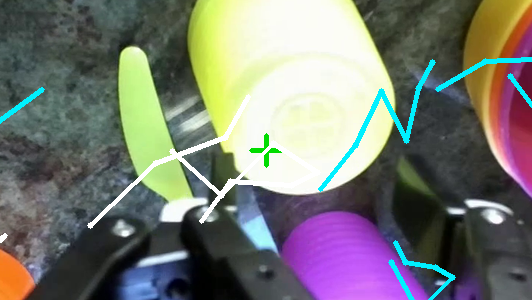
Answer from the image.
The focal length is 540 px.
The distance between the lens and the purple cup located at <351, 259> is 25.4 cm.
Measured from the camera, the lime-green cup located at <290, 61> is 16.1 cm away.
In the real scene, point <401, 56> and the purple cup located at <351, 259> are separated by 9.6 cm, point to point.
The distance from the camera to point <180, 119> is 25.8 cm.
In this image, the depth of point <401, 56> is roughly 25.8 cm.
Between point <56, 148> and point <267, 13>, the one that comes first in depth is point <267, 13>.
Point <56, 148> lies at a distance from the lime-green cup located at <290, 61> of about 14.8 cm.
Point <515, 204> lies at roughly 31.1 cm from the camera.
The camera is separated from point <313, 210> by 29.5 cm.
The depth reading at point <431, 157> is 28.9 cm.
